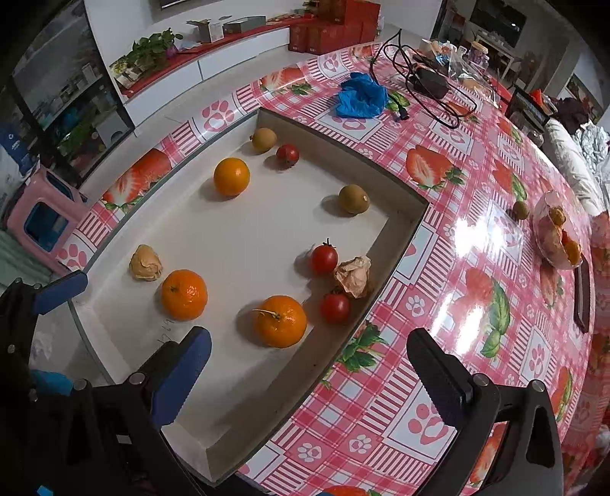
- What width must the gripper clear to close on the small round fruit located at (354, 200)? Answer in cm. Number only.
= 2.6
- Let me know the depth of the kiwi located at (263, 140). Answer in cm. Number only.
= 21.6
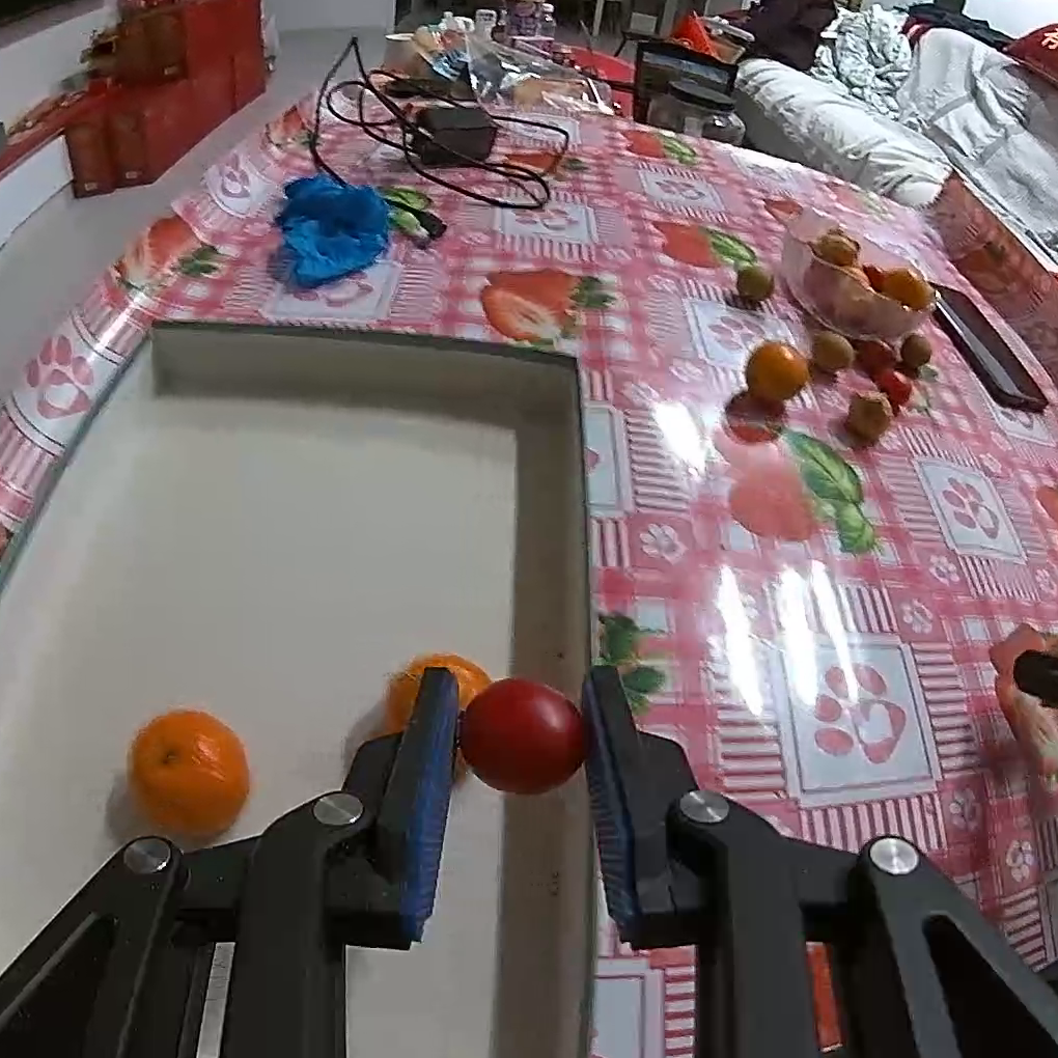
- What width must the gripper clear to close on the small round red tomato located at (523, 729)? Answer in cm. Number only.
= 2.2
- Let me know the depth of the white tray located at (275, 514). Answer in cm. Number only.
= 24.1
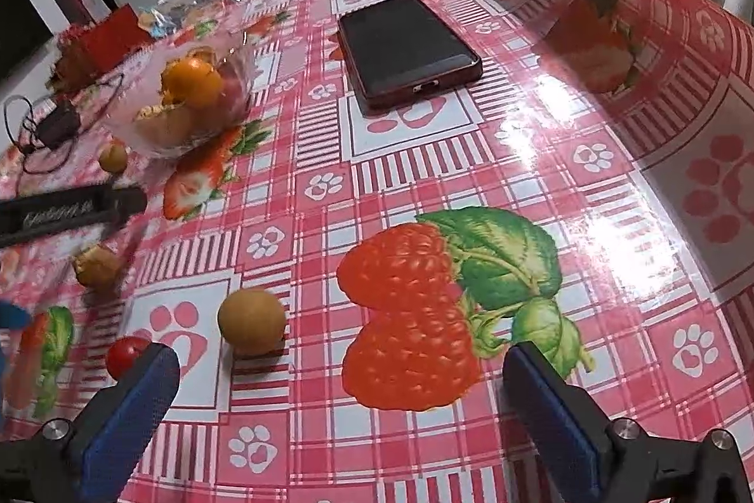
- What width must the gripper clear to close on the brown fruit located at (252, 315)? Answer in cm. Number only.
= 2.4
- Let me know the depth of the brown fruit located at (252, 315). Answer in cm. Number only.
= 13.1
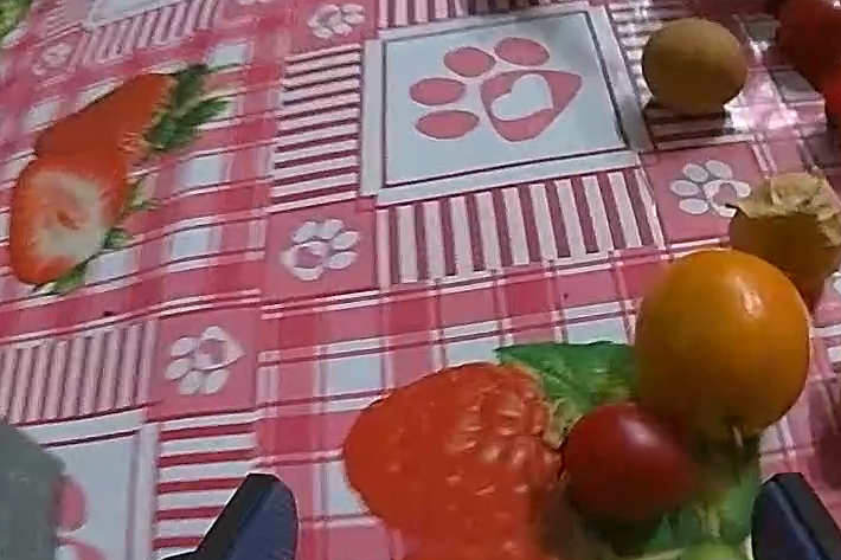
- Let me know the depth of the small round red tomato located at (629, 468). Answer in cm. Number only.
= 12.4
